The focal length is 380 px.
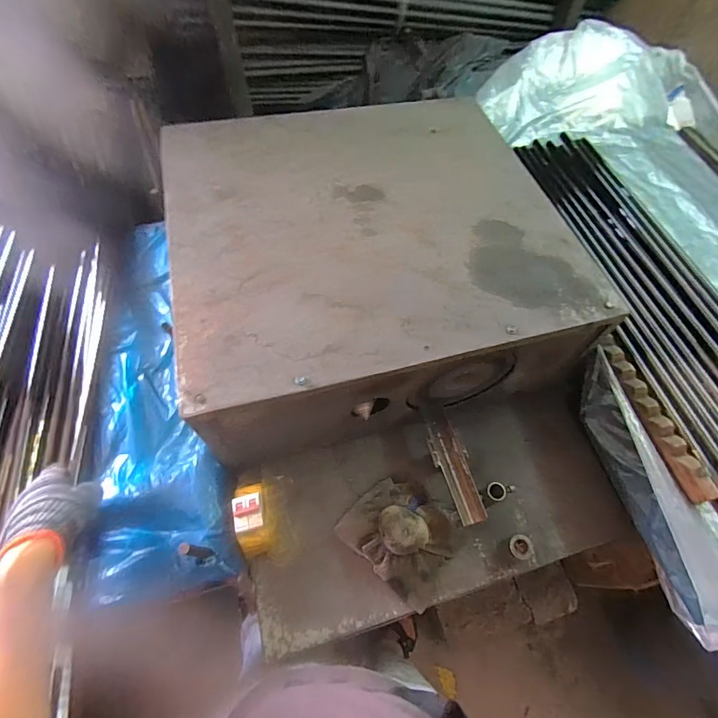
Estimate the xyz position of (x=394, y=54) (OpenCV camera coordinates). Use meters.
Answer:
(0.090, -0.742, 0.968)

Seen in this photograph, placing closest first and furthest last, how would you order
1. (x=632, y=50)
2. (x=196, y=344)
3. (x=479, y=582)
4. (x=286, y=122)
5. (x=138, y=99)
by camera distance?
(x=196, y=344) < (x=479, y=582) < (x=286, y=122) < (x=632, y=50) < (x=138, y=99)

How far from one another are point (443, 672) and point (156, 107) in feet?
5.39

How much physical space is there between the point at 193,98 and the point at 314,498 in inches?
37.83

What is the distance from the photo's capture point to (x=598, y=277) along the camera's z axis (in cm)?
52.5

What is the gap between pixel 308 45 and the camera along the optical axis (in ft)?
3.02

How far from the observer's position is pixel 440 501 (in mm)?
574

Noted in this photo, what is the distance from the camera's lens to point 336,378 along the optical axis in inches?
17.16

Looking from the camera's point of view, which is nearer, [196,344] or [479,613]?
[196,344]

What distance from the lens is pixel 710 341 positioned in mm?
541

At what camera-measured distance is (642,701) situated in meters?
0.83

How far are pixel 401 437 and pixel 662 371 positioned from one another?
39.9 centimetres

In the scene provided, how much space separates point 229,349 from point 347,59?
88.0 centimetres

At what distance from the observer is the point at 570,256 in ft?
1.79

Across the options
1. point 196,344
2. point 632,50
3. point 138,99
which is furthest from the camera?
point 138,99

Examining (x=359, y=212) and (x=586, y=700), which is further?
(x=586, y=700)

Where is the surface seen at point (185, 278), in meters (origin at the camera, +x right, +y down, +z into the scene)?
(-0.216, -0.099, 0.499)

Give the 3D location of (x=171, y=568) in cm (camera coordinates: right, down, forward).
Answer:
(-22.7, 25.6, 46.8)

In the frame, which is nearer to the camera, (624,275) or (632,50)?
(624,275)

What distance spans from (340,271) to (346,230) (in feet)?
0.24

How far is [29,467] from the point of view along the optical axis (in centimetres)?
52.2

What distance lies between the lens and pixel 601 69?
0.85 meters

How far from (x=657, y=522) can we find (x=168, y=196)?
0.79 m
